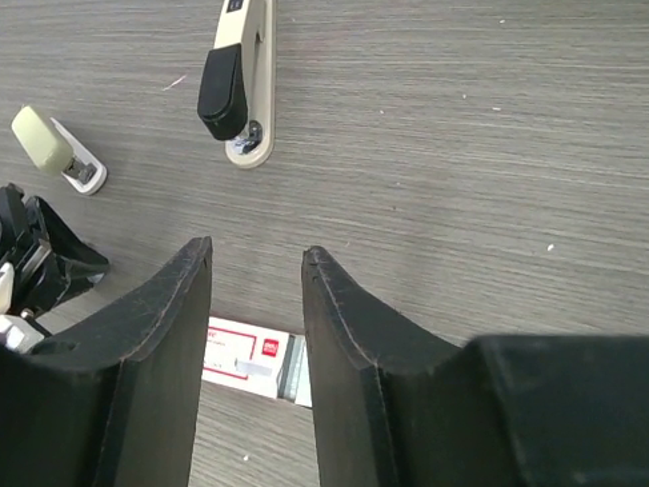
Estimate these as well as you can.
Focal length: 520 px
required lateral move for the stapler seen at x=237, y=84: left
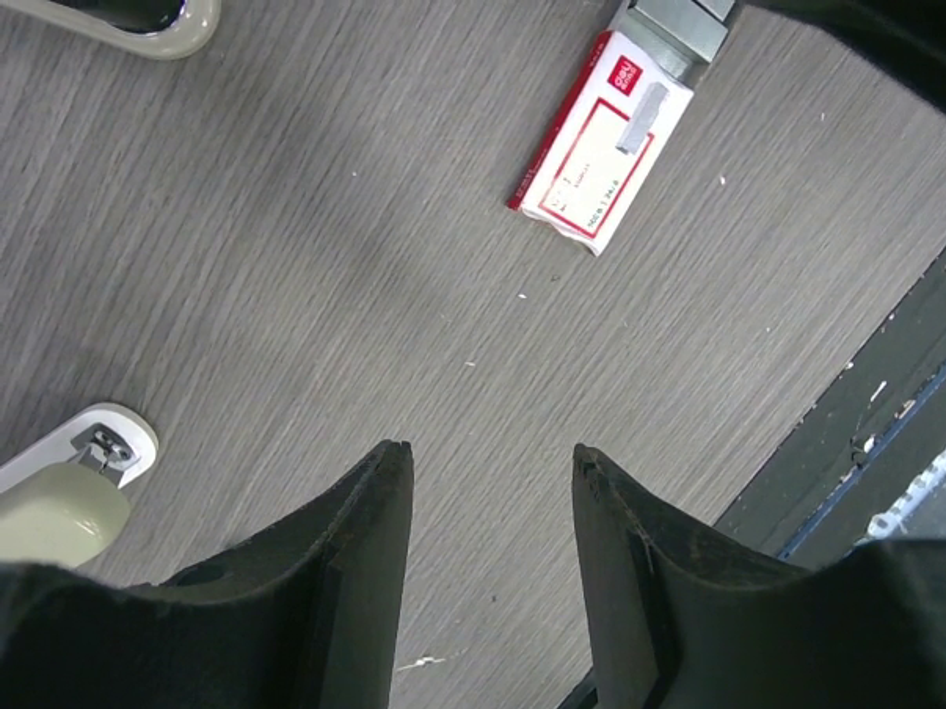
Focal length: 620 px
required lateral move for the pink-and-white box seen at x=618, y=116: right
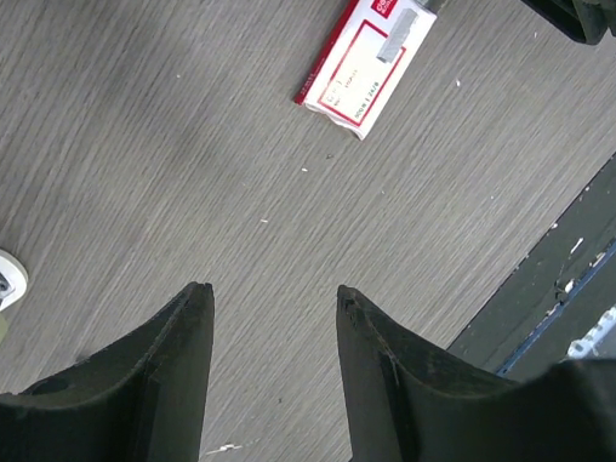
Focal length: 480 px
required lateral move for the pink-and-white box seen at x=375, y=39: right
